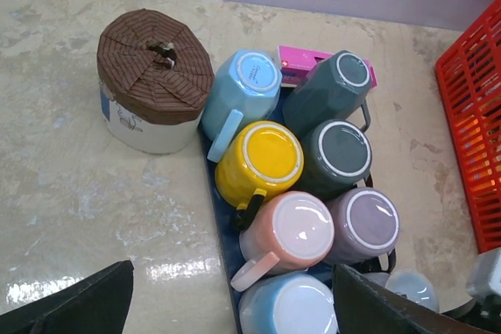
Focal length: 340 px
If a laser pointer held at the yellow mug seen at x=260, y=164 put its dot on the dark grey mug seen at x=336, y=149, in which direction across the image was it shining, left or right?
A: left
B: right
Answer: B: right
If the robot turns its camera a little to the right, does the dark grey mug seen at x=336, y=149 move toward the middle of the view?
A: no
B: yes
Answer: B: yes
